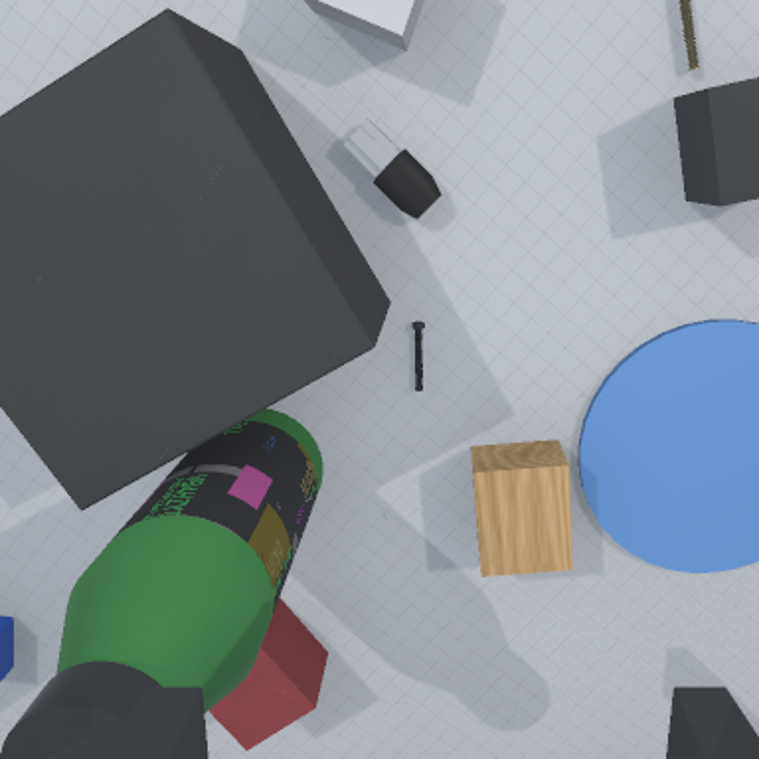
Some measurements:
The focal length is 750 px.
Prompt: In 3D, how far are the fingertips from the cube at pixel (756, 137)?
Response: 19.8 centimeters

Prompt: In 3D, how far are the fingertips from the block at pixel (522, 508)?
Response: 16.9 centimeters

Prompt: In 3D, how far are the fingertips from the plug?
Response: 19.0 centimeters

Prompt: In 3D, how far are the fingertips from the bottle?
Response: 9.6 centimeters

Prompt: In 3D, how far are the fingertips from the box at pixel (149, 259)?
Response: 14.8 centimeters

